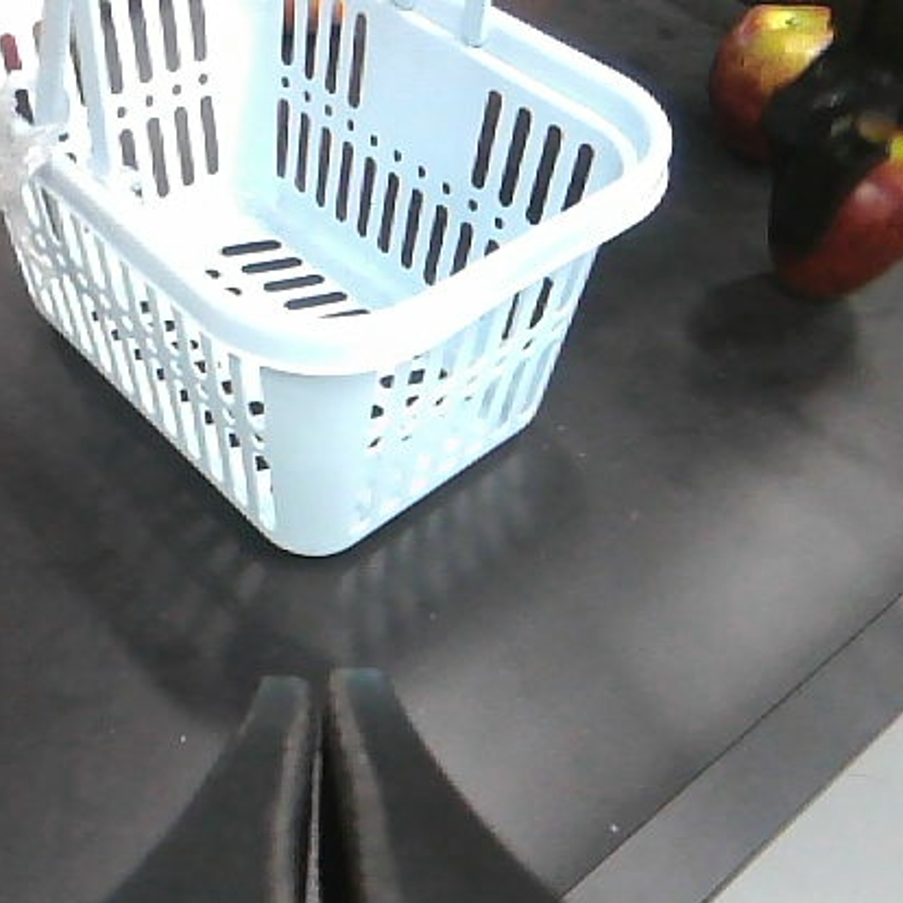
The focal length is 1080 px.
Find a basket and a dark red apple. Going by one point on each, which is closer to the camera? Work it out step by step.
Basket: at (315, 230), depth ≈ 56.9 cm
Dark red apple: at (893, 208), depth ≈ 49.0 cm
Comparison: 49.0 < 56.9
Answer: dark red apple
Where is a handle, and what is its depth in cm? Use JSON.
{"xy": [470, 38], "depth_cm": 44.3}
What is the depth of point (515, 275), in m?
0.361
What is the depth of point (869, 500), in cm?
47.4
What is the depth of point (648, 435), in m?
0.495
